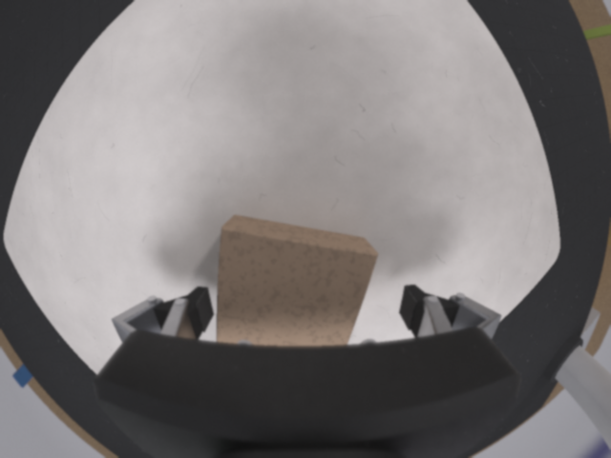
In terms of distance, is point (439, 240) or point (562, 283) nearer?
point (439, 240)

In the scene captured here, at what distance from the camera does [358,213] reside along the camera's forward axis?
121 millimetres

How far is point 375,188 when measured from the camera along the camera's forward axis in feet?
0.386

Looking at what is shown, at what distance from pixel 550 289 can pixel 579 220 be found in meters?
0.080

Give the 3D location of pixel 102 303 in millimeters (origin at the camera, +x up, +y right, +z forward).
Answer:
(-55, -150, 130)

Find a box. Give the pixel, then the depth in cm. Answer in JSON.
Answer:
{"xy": [289, 283], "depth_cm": 10.2}

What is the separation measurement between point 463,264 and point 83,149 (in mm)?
252

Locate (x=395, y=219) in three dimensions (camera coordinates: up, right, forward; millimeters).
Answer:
(5, 48, 123)

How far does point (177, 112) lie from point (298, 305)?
0.112 m

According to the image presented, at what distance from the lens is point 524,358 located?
7.14 inches

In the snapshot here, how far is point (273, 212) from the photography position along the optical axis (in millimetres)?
119

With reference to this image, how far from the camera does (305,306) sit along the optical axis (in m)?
0.106

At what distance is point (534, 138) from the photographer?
0.364ft

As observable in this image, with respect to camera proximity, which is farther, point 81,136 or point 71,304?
point 71,304

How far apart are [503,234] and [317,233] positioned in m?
0.131

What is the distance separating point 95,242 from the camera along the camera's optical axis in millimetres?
118

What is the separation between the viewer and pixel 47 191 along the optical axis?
0.345 feet
